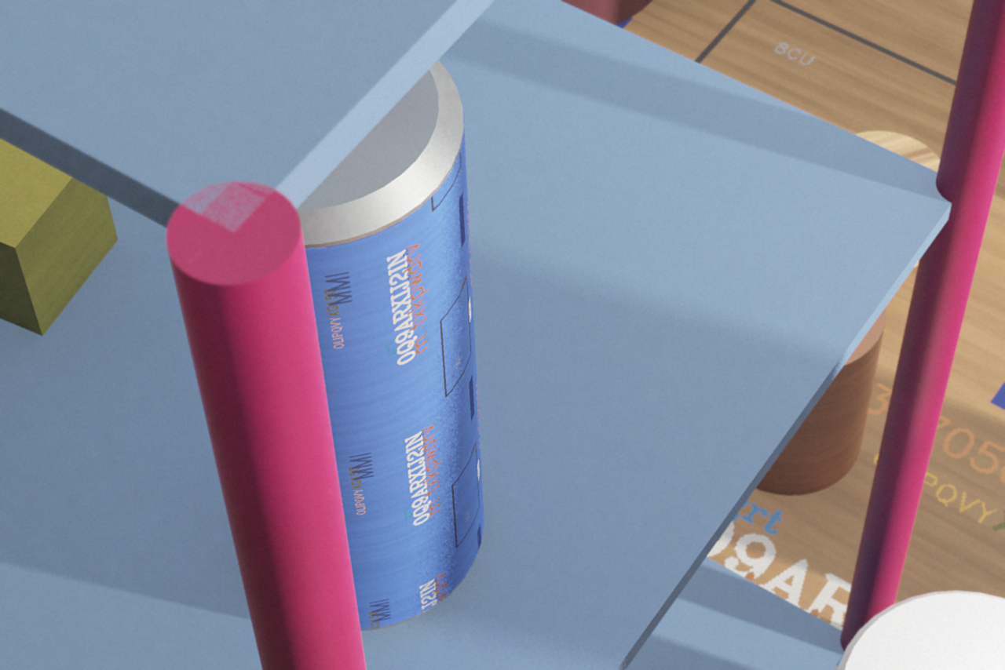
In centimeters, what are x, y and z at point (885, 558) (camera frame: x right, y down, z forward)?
(11.5, 6.7, 65.4)

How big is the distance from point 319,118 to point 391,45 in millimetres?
13

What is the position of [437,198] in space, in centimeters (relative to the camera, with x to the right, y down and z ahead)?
(-1.1, -2.3, 36.1)

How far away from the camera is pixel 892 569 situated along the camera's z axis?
66.0cm

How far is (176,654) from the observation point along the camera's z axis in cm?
45.5

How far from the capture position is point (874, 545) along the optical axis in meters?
0.65

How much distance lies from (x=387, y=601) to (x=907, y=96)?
48.0cm

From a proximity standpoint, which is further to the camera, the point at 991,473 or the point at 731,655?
the point at 991,473

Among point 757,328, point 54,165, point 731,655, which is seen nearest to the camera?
point 54,165

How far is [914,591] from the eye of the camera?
72.7 centimetres

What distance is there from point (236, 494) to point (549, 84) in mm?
307

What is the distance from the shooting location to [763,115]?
544 mm

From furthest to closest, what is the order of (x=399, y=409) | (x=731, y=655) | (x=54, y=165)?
(x=731, y=655) > (x=399, y=409) > (x=54, y=165)

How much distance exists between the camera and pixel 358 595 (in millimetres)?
441

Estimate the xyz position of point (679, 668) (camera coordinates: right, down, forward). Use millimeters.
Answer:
(57, 108, 704)

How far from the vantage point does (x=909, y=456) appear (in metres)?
0.61

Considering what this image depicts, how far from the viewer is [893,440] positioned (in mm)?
608

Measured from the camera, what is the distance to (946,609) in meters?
0.61

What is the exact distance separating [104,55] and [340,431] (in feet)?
0.52

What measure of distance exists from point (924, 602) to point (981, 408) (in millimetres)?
176

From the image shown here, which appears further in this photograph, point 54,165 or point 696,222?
point 696,222

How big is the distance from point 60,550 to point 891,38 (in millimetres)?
511

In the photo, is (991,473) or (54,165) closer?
(54,165)
